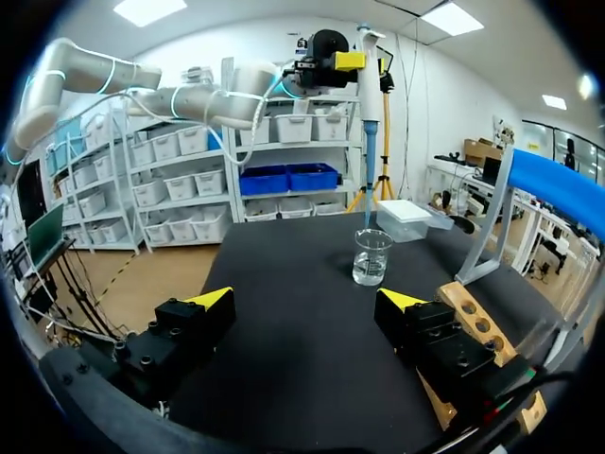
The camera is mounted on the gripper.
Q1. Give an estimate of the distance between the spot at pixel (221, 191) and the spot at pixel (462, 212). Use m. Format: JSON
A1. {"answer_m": 2.97}

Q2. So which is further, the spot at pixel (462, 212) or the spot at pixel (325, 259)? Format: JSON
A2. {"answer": "spot at pixel (462, 212)"}

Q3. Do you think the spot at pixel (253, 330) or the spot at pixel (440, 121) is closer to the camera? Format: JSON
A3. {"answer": "spot at pixel (253, 330)"}

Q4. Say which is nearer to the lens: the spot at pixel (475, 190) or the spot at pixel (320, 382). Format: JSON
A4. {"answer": "spot at pixel (320, 382)"}

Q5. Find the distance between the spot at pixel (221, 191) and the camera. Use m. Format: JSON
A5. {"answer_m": 1.72}

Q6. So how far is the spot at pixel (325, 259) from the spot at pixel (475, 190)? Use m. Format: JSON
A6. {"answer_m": 3.24}

